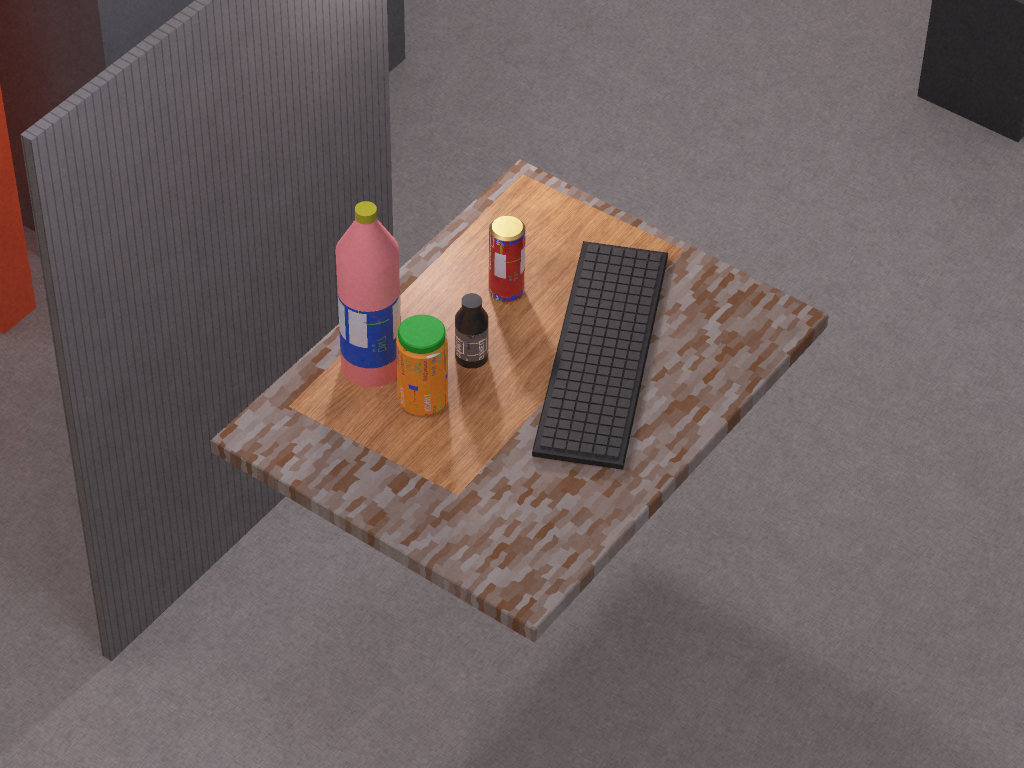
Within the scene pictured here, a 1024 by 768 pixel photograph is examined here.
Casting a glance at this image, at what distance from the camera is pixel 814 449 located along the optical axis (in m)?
4.86

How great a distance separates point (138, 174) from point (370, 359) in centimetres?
42.4

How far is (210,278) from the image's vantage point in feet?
13.90

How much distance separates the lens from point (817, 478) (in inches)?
189.61

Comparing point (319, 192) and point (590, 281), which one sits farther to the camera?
point (319, 192)

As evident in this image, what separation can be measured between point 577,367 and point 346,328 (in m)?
0.34

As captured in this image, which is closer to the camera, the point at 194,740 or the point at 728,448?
the point at 194,740

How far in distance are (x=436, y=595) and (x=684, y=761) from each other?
522 mm

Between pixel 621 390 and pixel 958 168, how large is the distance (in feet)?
5.37

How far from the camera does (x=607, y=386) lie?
3964mm

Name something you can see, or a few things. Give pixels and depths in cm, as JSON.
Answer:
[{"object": "jar", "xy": [422, 365], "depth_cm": 385.7}, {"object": "keyboard", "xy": [601, 356], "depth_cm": 400.5}]

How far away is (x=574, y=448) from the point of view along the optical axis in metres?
3.88

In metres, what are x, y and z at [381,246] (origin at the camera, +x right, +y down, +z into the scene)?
(-0.180, -0.189, 3.803)

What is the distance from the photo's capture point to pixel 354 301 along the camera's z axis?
12.646 ft

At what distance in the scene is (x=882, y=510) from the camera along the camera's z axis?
15.641 ft

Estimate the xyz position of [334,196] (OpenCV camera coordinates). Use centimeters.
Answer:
(-28.5, -30.1, 444.1)

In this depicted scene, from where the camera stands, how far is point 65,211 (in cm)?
383.5

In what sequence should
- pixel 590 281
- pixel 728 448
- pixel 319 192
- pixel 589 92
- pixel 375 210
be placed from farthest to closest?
pixel 589 92 → pixel 728 448 → pixel 319 192 → pixel 590 281 → pixel 375 210
